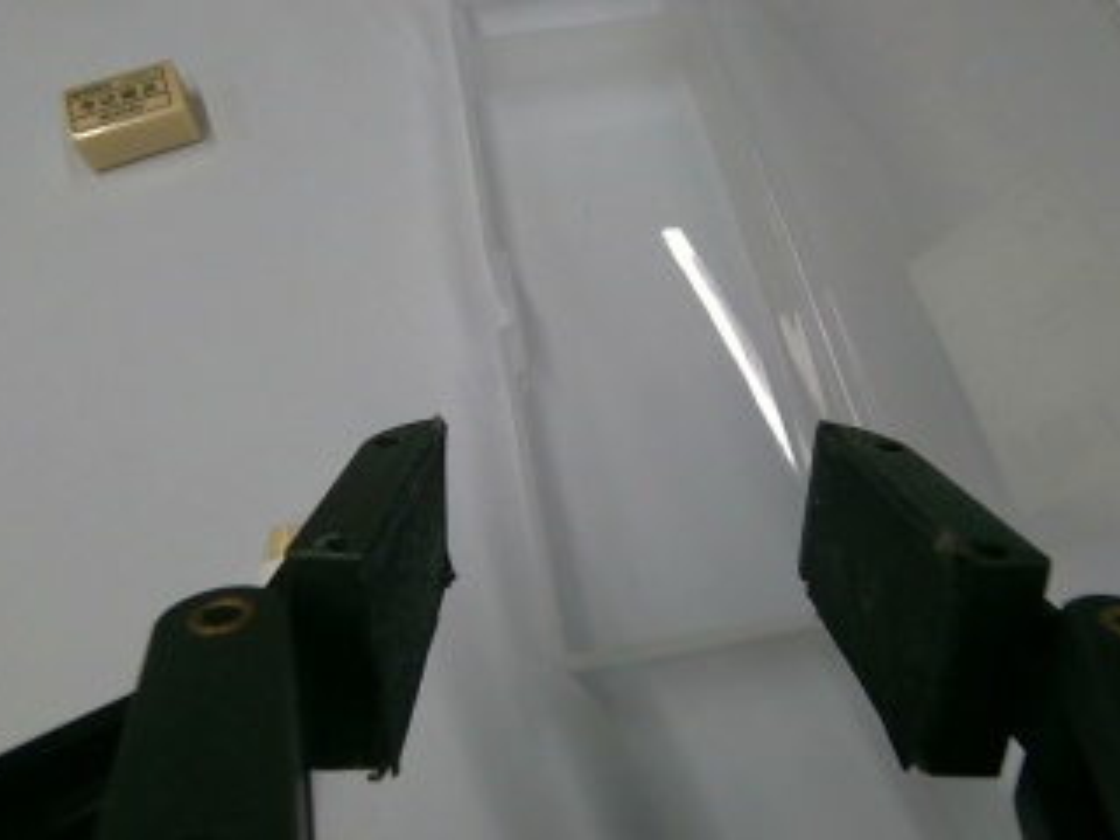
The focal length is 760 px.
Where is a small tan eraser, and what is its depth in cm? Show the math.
Position in the image: (127, 113)
Opposite edges: (70, 134), (187, 98)
Apparent size = √((187 - 70)² + (134 - 98)²) = 122 px
True size ≈ 3.3 cm
Depth = focal length · true size / apparent size = 760 · 3.3 / 122 = 20.6 cm
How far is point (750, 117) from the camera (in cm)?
22.3
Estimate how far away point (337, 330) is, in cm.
19.5
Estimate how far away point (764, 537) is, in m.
0.169
